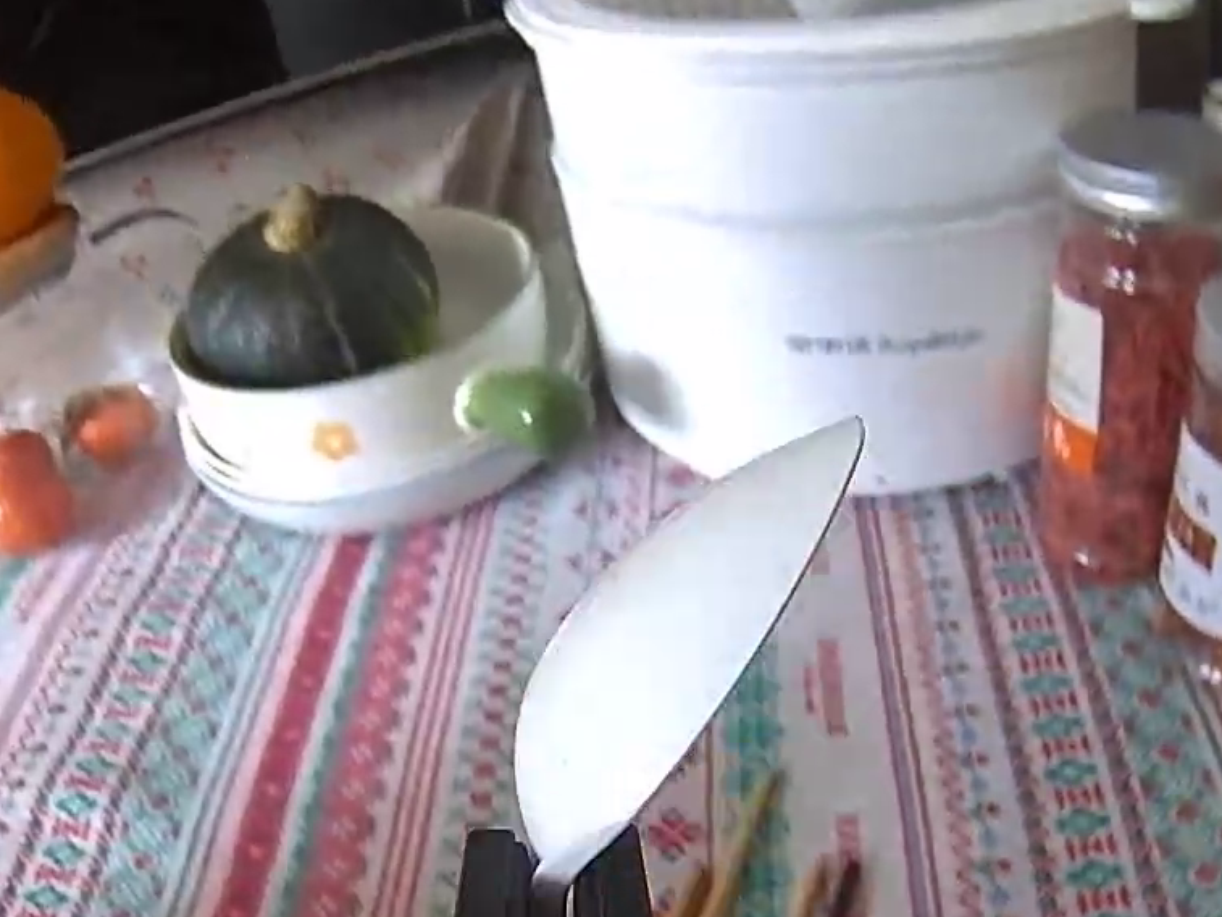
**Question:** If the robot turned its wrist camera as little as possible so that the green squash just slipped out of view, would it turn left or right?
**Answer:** right

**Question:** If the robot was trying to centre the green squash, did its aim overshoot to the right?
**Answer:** yes

